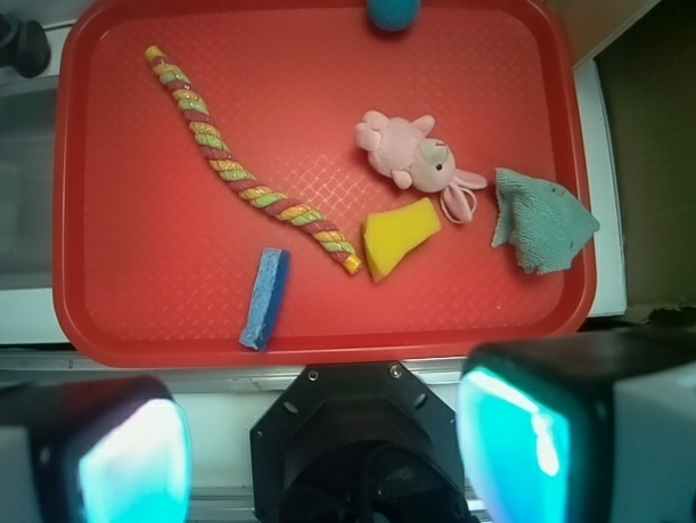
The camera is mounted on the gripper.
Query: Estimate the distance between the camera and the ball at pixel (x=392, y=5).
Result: 273mm
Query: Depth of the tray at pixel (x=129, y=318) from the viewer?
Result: 270mm
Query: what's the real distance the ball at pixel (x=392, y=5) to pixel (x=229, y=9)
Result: 133mm
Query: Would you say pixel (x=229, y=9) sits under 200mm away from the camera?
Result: No
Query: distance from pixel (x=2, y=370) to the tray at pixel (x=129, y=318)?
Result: 117mm
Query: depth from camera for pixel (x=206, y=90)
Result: 289mm
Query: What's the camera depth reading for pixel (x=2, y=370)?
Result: 259mm
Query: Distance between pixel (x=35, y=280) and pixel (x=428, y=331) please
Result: 308mm
